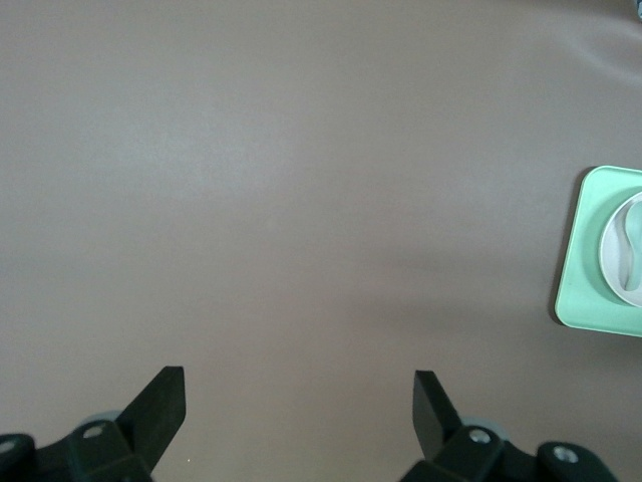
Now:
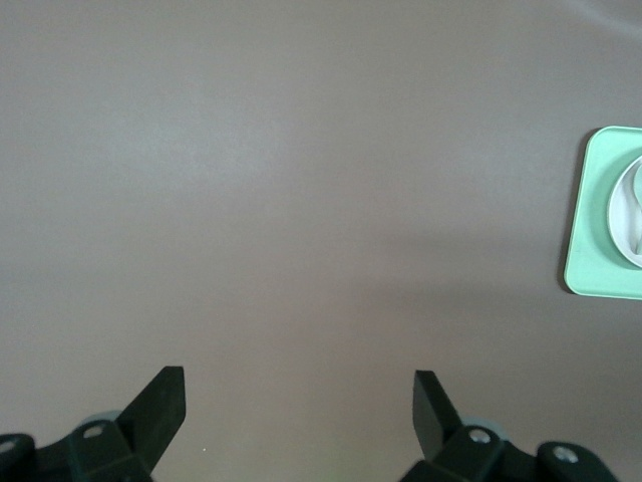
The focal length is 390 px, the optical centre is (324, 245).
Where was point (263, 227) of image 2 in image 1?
[263, 241]
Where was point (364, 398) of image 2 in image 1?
[352, 417]
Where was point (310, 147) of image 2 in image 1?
[315, 166]
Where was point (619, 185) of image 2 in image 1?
[611, 222]
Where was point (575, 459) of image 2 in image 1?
on the gripper
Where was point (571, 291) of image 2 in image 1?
[561, 323]
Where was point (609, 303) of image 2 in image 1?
[597, 337]
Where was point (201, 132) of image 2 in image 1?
[209, 144]
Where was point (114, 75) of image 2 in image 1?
[129, 84]
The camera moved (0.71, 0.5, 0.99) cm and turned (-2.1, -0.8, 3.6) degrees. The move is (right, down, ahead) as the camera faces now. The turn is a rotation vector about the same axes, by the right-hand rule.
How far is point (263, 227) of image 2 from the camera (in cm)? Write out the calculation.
Same point in image 1: (263, 241)
Lens distortion: small
Corrected for the turn = (263, 241) rotated by (2.1, 0.8, -3.6) degrees = (268, 230)
Shift in x = 268 - 263 = 5 px, too small to triangulate
Estimated depth ≈ 61.4 cm
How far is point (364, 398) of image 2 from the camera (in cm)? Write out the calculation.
Same point in image 1: (352, 417)
Lens distortion: small
Corrected for the turn = (352, 417) rotated by (2.1, 0.8, -3.6) degrees = (367, 398)
Shift in x = 367 - 364 = 3 px, too small to triangulate
Estimated depth ≈ 65.4 cm
